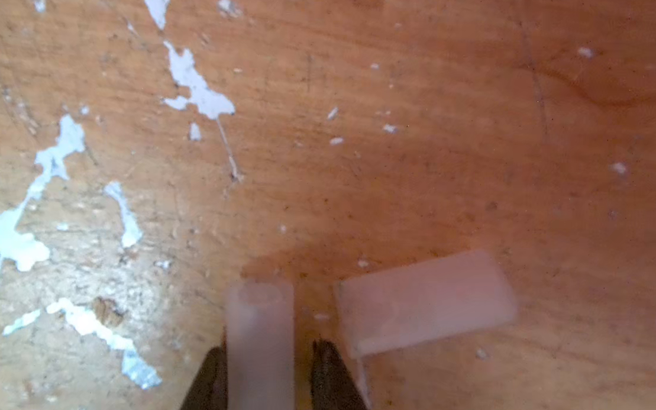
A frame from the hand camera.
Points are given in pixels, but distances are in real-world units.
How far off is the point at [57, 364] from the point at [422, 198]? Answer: Roughly 9.7 centimetres.
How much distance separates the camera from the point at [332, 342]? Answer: Roughly 10.5 centimetres.
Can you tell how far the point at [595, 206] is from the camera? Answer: Roughly 10.6 centimetres.
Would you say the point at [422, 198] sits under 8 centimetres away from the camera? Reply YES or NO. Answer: NO.
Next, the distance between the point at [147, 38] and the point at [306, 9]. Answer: Roughly 3.7 centimetres.
